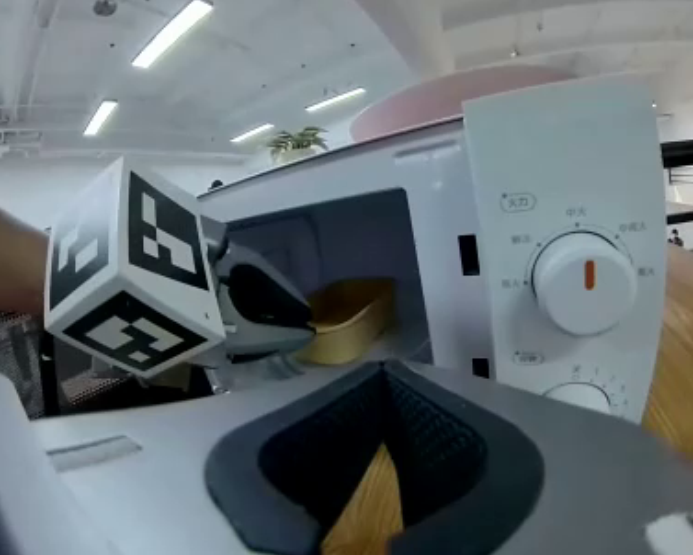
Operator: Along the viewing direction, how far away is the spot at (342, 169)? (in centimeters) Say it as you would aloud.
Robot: Sixteen centimetres.
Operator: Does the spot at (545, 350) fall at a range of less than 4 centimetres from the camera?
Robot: No.
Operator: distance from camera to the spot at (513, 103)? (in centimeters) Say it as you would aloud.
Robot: Eight centimetres.
